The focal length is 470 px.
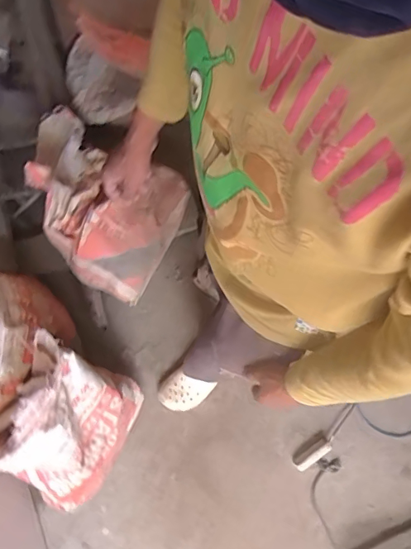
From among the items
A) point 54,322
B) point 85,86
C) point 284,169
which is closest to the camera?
point 284,169

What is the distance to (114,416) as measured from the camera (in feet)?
3.630

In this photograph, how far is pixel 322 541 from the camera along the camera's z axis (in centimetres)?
122.1

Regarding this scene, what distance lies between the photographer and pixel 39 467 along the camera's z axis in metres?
0.968

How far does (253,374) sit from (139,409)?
2.254 feet

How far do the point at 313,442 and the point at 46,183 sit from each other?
0.985 m

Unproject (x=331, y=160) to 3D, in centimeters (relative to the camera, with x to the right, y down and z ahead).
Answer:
(6.0, -5.4, 23.5)

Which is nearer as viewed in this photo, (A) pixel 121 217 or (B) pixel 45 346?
(B) pixel 45 346

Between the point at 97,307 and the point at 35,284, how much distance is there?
18.6cm

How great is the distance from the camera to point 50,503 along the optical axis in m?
1.125

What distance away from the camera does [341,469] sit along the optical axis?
1273mm

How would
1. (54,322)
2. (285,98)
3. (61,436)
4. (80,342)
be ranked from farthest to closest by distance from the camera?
(80,342) > (54,322) > (61,436) > (285,98)

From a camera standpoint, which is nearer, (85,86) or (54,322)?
(54,322)

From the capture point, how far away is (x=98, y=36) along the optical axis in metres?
1.119

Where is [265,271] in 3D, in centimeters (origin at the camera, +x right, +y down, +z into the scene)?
(5.5, -0.2, 43.8)

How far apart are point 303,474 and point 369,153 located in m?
1.232

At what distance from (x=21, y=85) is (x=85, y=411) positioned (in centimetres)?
112.8

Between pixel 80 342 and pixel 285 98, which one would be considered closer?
pixel 285 98

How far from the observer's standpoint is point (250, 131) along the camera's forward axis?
0.966 ft

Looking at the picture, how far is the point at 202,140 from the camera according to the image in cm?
35.3

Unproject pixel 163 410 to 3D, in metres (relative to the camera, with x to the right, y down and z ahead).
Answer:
(-0.121, 0.390, 1.300)

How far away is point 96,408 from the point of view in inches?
40.67

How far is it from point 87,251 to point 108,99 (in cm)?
51.7
